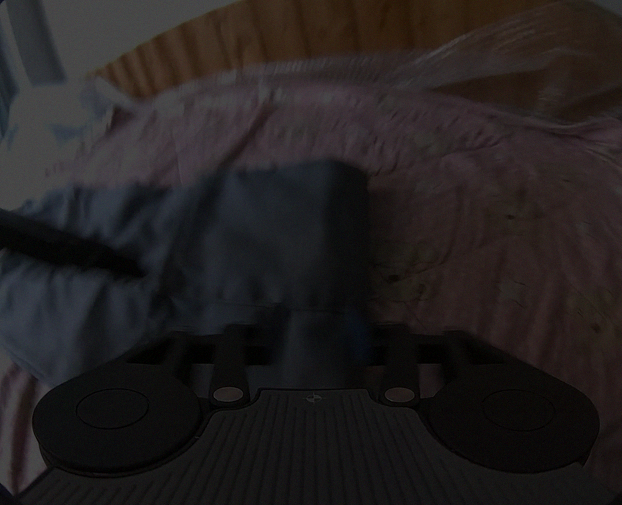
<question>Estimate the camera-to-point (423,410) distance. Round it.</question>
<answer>6 cm.</answer>
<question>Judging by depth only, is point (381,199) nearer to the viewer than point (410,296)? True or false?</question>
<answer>False.</answer>
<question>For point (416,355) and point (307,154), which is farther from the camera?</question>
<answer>Point (307,154).</answer>
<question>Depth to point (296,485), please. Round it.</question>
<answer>4 cm.</answer>
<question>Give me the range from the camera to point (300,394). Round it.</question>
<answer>6 cm.</answer>
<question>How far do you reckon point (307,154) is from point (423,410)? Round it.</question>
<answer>32 cm.</answer>
